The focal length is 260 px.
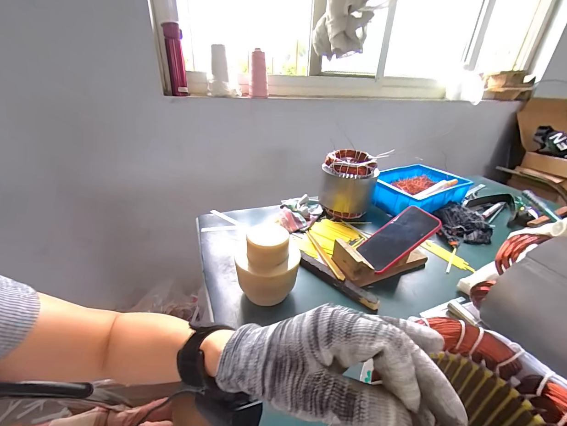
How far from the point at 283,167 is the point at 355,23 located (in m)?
0.591

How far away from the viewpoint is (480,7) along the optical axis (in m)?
1.338

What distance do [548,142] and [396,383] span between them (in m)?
1.887

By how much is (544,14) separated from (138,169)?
8.132 feet

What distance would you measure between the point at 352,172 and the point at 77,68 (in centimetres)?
137.1

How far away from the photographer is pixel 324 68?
1.245 m

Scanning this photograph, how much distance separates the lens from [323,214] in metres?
0.727

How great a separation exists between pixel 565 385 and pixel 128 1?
114.6 cm

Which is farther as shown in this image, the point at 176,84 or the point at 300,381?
the point at 176,84

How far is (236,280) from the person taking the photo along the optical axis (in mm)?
498

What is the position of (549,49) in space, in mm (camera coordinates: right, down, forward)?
(1533, -943, 1472)

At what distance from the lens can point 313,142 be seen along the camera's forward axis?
3.980 feet

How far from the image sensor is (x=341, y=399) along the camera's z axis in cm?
14.9

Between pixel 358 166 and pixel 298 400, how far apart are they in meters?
0.582

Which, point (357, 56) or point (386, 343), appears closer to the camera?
point (386, 343)

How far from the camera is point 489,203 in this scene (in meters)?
0.840

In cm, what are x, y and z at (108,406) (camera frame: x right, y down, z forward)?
(-33.4, 37.0, 48.8)

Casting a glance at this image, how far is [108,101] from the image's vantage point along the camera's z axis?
1260 mm

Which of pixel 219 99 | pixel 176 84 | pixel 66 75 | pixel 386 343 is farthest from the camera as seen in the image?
pixel 66 75

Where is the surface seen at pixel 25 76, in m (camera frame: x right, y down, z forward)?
(-1.307, -0.692, 1.295)

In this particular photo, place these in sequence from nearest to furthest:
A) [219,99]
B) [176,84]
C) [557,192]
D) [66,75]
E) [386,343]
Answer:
[386,343], [176,84], [219,99], [66,75], [557,192]

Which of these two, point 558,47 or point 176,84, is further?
point 558,47

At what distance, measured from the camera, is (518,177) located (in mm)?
1490
